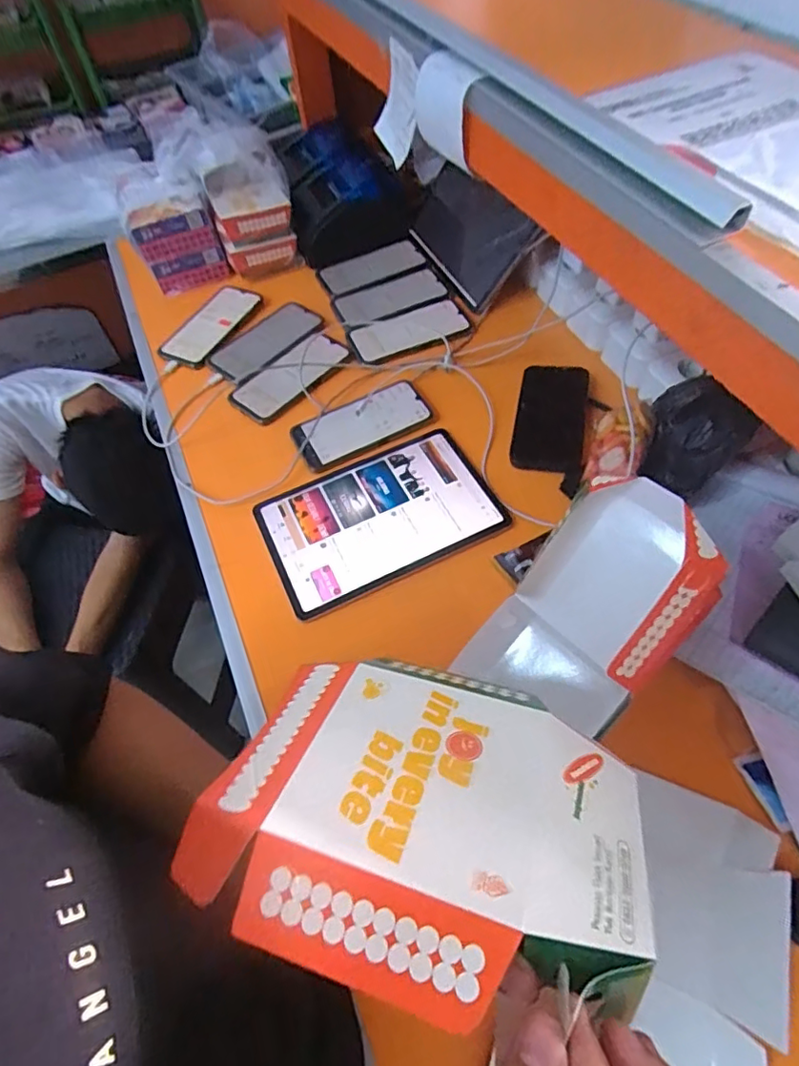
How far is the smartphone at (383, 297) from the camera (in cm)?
84.8
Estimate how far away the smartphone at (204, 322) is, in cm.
83.3
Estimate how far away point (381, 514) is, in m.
0.63
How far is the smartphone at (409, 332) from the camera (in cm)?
79.5
